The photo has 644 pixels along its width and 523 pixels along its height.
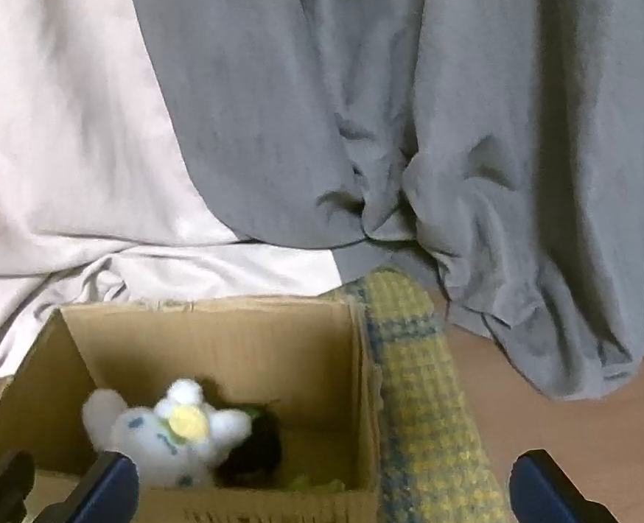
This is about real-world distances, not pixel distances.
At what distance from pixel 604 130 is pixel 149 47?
44.2 cm

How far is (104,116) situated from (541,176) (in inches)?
18.91

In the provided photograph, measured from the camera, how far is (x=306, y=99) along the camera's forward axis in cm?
39.7

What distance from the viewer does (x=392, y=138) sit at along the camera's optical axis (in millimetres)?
463

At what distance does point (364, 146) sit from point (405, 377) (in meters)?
0.239

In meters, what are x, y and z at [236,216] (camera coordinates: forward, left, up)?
(0.529, 0.100, 0.054)

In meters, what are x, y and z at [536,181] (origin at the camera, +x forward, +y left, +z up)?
(0.478, -0.245, 0.098)

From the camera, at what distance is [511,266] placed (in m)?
0.469

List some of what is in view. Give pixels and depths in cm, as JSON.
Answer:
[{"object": "white plush toy", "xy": [169, 430], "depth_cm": 25.9}]

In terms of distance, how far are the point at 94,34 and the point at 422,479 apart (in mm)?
534

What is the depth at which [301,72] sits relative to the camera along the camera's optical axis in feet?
1.248

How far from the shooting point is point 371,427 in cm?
21.1

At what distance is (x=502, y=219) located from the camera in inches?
18.73

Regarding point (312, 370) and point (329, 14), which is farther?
point (329, 14)

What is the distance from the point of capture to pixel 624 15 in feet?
0.939

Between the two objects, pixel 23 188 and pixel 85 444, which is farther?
pixel 23 188

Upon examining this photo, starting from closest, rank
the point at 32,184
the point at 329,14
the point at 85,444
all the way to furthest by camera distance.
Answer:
the point at 85,444
the point at 329,14
the point at 32,184

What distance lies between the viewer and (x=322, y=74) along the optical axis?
39.7 centimetres
